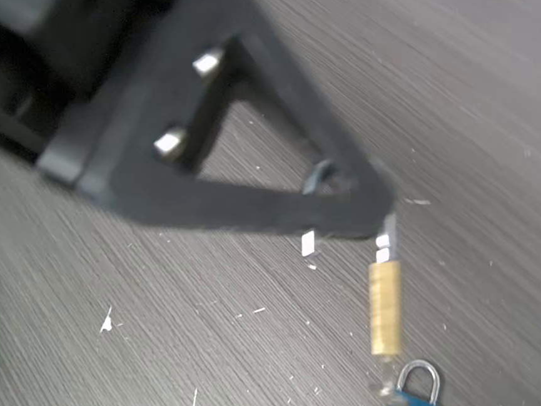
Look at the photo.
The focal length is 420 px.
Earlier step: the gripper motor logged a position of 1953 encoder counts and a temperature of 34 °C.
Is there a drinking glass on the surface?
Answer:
No, there is no drinking glass in view.
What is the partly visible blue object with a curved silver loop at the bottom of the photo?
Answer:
It appears to be a blue padlock with a silver shackle.
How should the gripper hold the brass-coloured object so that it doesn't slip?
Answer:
Close the fingers firmly on its flat sides and move it slowly.
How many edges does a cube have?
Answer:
Twelve edges
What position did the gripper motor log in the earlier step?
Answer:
The gripper motor logged a position of 1953 encoder counts.
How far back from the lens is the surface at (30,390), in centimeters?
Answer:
35 centimeters.
